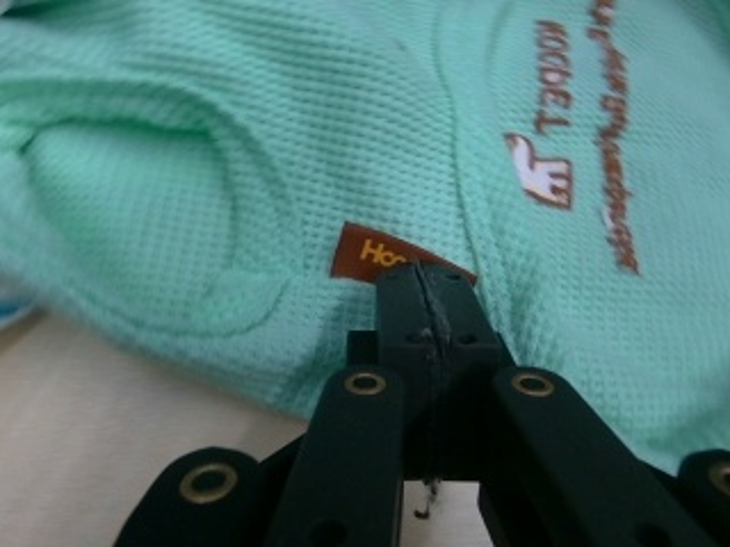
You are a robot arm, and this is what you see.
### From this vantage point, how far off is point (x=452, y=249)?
Roughly 100mm.

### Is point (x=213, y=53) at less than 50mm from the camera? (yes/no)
No

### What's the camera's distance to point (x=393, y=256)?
97mm from the camera.

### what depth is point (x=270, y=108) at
Roughly 99mm from the viewpoint.

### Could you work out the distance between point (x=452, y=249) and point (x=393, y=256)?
Approximately 12mm.

